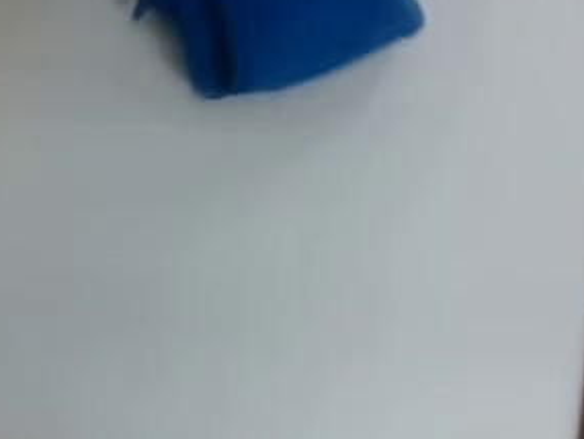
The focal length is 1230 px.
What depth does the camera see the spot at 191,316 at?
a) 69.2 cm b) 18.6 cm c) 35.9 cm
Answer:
c
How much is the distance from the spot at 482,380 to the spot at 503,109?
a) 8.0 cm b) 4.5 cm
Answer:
a
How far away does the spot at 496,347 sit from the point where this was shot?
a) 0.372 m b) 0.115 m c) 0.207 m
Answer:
a
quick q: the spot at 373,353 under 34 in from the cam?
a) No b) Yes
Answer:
b
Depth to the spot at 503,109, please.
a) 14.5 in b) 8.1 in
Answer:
a
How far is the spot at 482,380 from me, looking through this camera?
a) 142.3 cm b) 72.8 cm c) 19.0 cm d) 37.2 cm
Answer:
d
